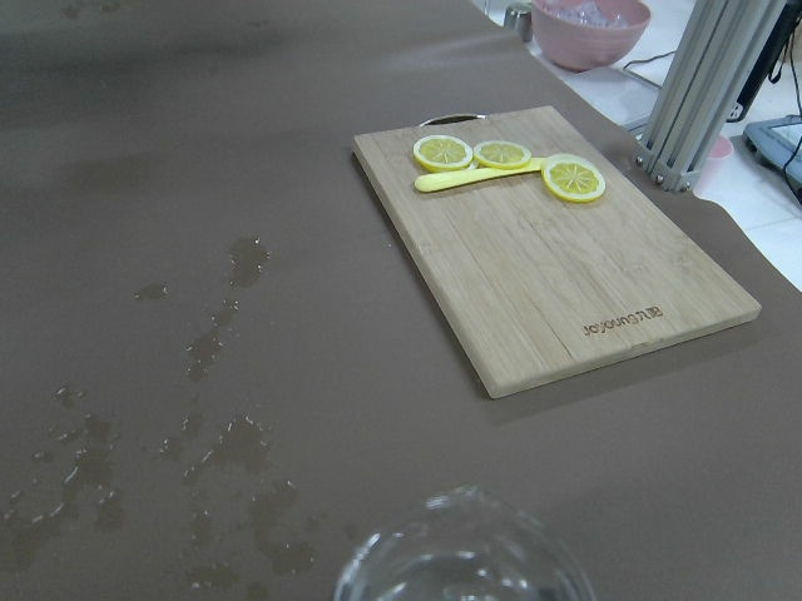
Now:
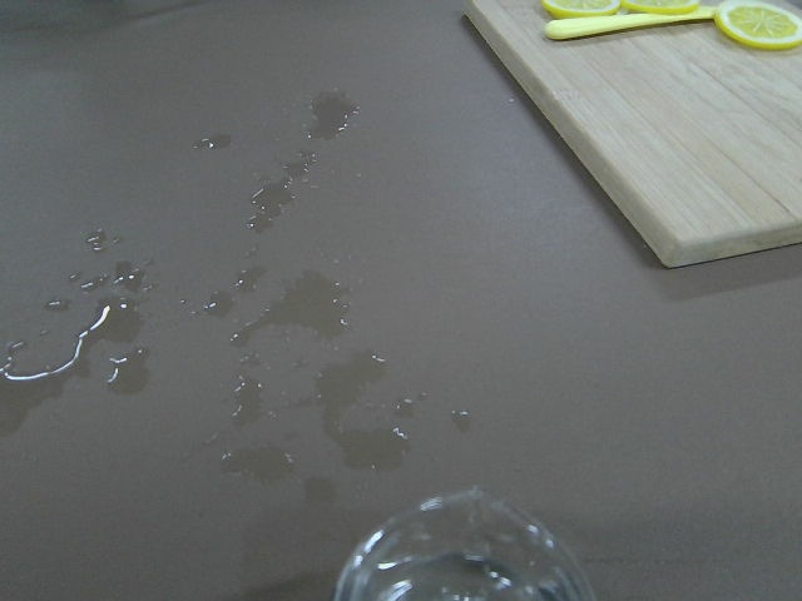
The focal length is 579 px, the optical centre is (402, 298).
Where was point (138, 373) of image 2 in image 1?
[116, 512]
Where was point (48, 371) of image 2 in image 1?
[44, 515]
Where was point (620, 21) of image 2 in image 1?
[471, 177]
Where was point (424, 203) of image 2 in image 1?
[323, 348]
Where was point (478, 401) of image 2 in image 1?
[362, 515]
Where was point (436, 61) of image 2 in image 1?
[331, 204]
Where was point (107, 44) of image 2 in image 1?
[43, 182]
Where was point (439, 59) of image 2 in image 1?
[333, 201]
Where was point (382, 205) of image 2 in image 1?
[292, 351]
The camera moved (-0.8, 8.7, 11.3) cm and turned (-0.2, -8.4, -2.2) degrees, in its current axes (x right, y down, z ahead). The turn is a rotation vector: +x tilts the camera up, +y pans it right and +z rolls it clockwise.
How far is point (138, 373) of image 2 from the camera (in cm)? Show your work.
In image 1: (116, 512)
Lens distortion: small
Corrected for the turn = (116, 512) rotated by (0.2, 8.4, 2.2) degrees = (208, 488)
Shift in y = 488 − 373 = 115 px
Pixels from centre = 488 − 298 = 190 px
Depth = (focal length × move down − pixels from centre × move ahead) / shift = (579 × 8.7 − 190 × 11.3) / 115 = (5037.3 − 2147) / 115 = 2890.3 / 115 = 25.1 cm
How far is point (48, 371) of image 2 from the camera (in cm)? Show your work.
In image 1: (44, 515)
Lens distortion: small
Corrected for the turn = (44, 515) rotated by (0.2, 8.4, 2.2) degrees = (145, 485)
Shift in y = 485 − 371 = 114 px
Pixels from centre = 485 − 298 = 187 px
Depth = (focal length × move down − pixels from centre × move ahead) / shift = (579 × 8.7 − 187 × 11.3) / 114 = (5037.3 − 2113.1) / 114 = 2924.2 / 114 = 25.7 cm
